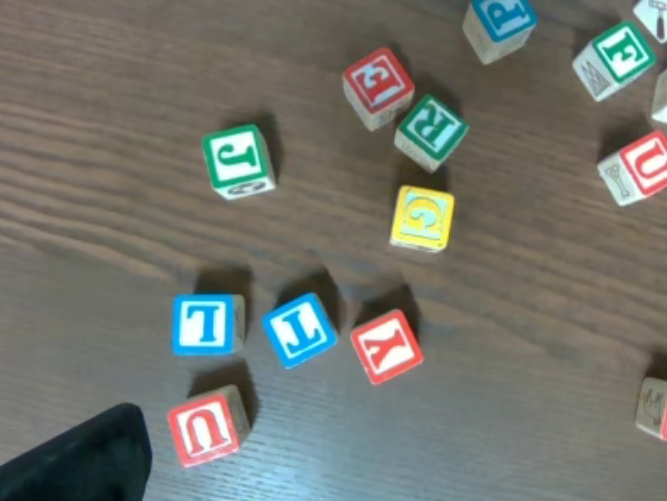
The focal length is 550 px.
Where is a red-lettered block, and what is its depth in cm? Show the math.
Pixel: (386, 344)
Edge pixels: (374, 321), (399, 373)
Size in the image = sqrt((399 - 374)^2 + (373 - 321)^2) = 58 px
True size: about 3.0 cm
Distance = focal length * true size / size in the image = 550 * 3.0 / 58 = 28.4 cm
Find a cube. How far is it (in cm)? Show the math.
Pixel: (615, 58)
Edge pixels: (598, 38), (629, 83)
Size in the image = sqrt((629 - 598)^2 + (83 - 38)^2) = 55 px
True size: about 3.1 cm
Distance = focal length * true size / size in the image = 550 * 3.1 / 55 = 31.0 cm
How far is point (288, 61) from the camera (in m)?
0.33
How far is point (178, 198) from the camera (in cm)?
31.5
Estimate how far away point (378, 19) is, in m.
0.34
